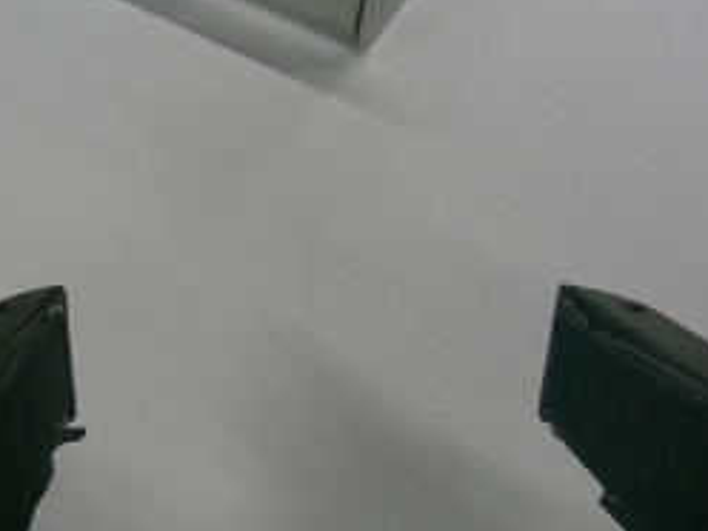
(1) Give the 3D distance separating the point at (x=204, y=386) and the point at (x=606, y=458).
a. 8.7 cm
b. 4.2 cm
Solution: a. 8.7 cm
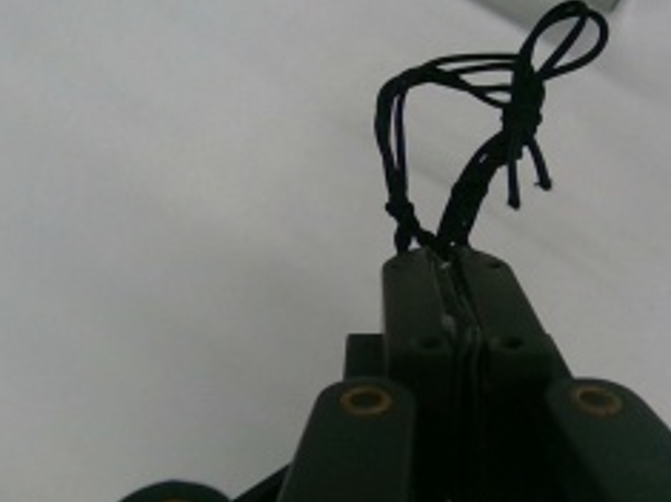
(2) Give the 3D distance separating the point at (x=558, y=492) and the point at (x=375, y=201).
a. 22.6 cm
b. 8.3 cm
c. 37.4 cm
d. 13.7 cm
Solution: d. 13.7 cm
